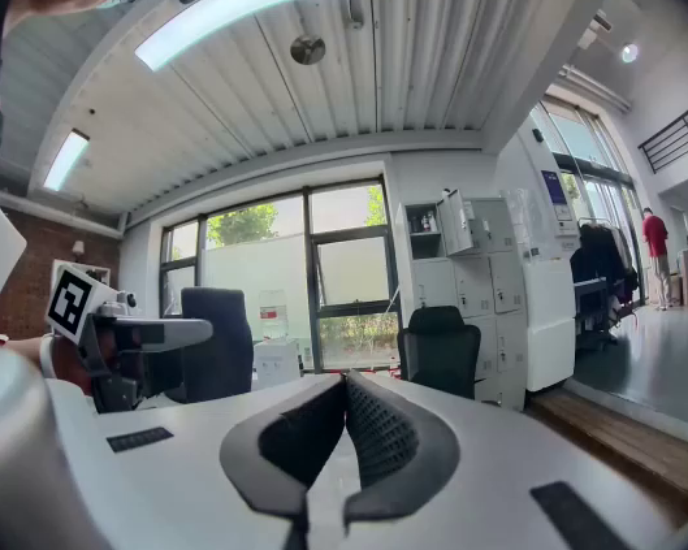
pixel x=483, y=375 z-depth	123 centimeters
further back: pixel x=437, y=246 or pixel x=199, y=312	pixel x=437, y=246
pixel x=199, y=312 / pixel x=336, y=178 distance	248 centimeters
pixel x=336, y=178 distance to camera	233 centimeters
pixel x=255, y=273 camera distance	243 centimeters
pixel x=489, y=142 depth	175 centimeters
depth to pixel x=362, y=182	237 centimeters
